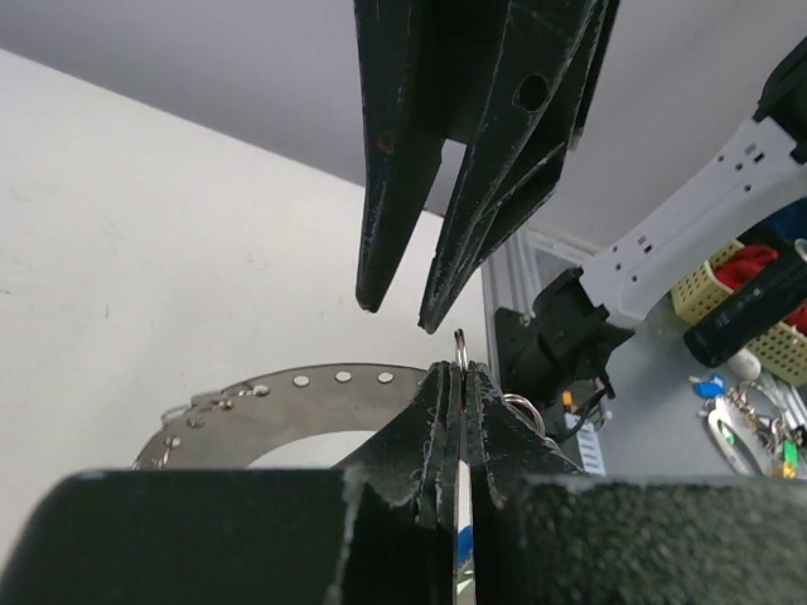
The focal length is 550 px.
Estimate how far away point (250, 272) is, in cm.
51.4
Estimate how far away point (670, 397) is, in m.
0.707
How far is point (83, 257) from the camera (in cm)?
44.4
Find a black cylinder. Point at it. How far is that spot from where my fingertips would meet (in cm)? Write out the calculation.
Where the fingertips would meet: at (464, 375), depth ≈ 14.9 cm
Black cylinder: at (802, 270), depth ≈ 69.3 cm
Forward = object depth - fingertip depth = 69.3 - 14.9 = 54.4 cm
Right of the fingertips ≈ 42.6 cm
Down from the fingertips ≈ -6.6 cm
Straight-line distance = √(forward² + right² + down²) = √(54.4² + 42.6² + (-6.6)²) = 69.4 cm
